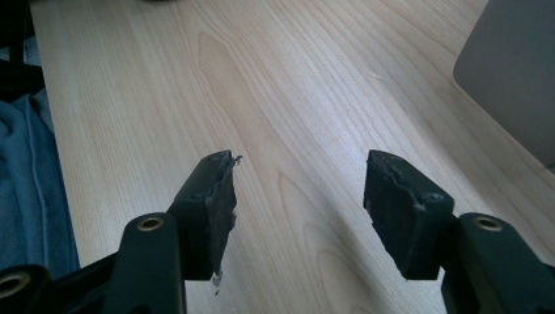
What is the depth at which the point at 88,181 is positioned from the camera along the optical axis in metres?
0.186

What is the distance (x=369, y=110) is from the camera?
0.167 meters

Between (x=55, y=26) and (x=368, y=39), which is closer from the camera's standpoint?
(x=368, y=39)

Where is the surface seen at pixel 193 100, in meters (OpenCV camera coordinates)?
(-0.057, -0.038, 0.193)

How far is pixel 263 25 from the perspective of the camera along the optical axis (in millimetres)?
205

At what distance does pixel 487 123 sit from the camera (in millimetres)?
152

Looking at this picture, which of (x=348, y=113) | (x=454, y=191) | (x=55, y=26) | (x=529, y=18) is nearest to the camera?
(x=529, y=18)

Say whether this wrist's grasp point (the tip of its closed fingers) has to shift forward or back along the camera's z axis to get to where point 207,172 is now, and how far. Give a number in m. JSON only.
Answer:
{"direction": "back", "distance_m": 0.029}

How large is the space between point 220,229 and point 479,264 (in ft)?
0.200

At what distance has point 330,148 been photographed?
16.3 centimetres

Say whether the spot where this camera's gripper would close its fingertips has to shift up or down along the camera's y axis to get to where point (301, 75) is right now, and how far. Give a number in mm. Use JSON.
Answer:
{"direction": "up", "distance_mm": 59}

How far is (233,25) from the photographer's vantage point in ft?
0.688

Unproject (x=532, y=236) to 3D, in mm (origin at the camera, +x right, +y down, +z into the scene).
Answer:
(118, 37, 131)

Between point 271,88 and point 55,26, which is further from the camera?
point 55,26

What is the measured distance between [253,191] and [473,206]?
113 mm

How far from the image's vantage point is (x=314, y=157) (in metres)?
0.163

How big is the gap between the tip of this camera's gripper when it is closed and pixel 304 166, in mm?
50

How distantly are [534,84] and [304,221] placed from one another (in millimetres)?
120

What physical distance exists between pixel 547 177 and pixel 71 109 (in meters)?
0.298

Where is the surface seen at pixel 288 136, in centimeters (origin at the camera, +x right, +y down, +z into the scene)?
(0.7, -1.2, 17.0)

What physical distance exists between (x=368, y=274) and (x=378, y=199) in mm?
64

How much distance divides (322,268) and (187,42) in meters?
0.182

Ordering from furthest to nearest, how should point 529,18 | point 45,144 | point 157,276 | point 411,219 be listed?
point 45,144, point 529,18, point 411,219, point 157,276

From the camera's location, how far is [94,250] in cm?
16.8

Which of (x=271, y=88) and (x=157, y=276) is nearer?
(x=157, y=276)

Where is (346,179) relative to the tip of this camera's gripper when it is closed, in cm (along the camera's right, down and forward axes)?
(2.9, 0.6, 4.3)

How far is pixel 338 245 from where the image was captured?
144 millimetres
